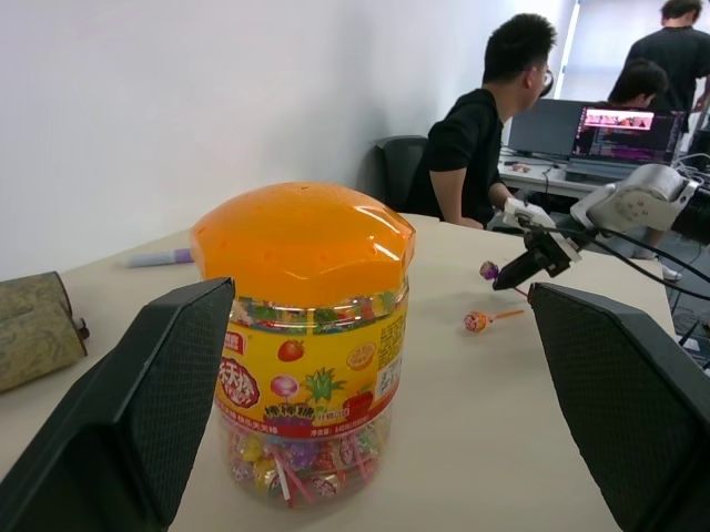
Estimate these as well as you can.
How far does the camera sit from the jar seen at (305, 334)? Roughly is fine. Roughly 20 cm.
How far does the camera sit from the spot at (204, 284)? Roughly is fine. Roughly 10 cm.
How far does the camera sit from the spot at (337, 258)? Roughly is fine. Roughly 20 cm.
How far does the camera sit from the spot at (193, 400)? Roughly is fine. Roughly 8 cm.
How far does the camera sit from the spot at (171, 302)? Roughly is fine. Roughly 8 cm.
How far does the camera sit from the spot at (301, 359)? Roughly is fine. Roughly 21 cm.
